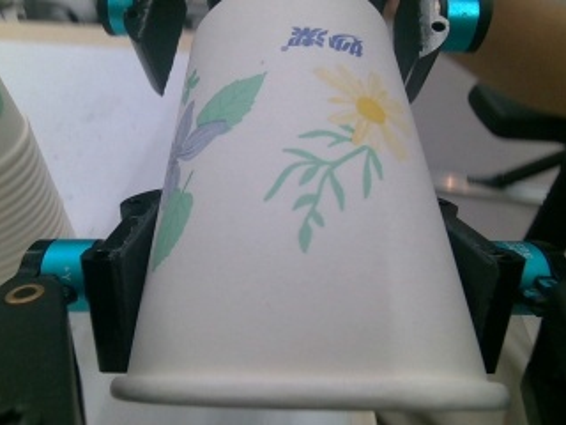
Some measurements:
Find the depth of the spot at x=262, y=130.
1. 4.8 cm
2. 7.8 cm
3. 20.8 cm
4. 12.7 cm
2.
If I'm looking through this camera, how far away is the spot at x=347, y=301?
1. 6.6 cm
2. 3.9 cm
1.
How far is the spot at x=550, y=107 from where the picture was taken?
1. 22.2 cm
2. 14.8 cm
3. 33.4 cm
3.
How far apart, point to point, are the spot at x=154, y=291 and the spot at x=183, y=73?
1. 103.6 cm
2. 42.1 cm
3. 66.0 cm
2.
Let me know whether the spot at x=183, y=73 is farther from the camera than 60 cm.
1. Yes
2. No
2.
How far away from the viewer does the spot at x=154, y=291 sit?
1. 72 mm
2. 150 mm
1.
